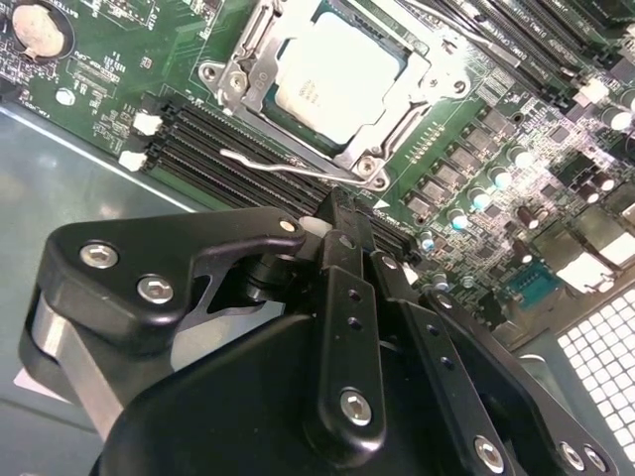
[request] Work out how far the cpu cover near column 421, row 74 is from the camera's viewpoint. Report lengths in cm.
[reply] 16.2
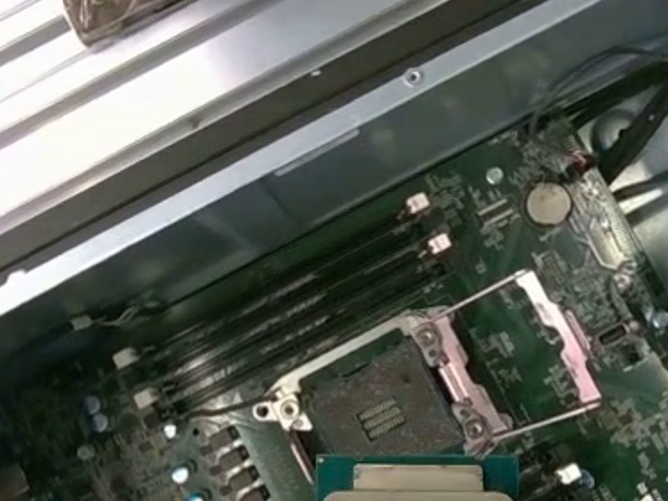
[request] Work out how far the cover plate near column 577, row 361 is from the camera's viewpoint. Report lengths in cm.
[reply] 27.1
